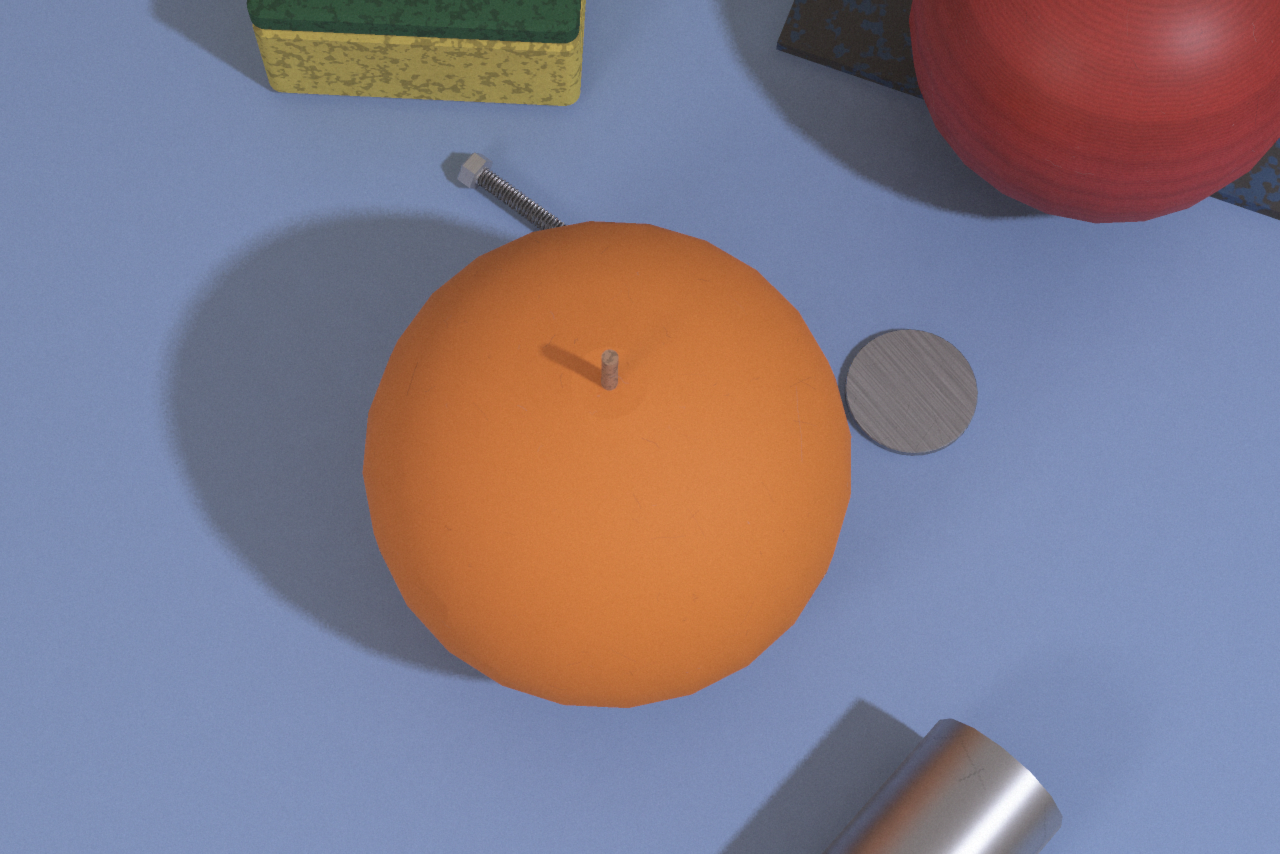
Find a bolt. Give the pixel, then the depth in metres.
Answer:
(505, 192), 0.401 metres

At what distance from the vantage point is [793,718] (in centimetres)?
37.1

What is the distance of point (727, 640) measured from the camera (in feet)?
1.066

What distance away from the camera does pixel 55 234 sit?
0.401 m

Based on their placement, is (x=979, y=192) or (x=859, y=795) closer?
(x=859, y=795)

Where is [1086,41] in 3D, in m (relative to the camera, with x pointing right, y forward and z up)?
(0.075, 0.347, 0.064)

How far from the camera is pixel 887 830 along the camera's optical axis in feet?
1.118

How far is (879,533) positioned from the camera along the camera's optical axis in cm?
38.4

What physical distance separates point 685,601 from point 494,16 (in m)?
0.128

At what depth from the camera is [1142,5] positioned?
0.345m

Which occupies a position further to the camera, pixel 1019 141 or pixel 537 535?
pixel 1019 141

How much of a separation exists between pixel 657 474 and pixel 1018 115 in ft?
0.327

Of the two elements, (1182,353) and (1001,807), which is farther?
(1182,353)

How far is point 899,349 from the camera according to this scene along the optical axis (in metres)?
0.394

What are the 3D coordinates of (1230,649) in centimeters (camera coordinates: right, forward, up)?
(10.7, 37.7, -4.0)

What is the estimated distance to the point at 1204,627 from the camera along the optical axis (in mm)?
379

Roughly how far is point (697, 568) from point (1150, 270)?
0.137 metres

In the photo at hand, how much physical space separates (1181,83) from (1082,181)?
25 millimetres
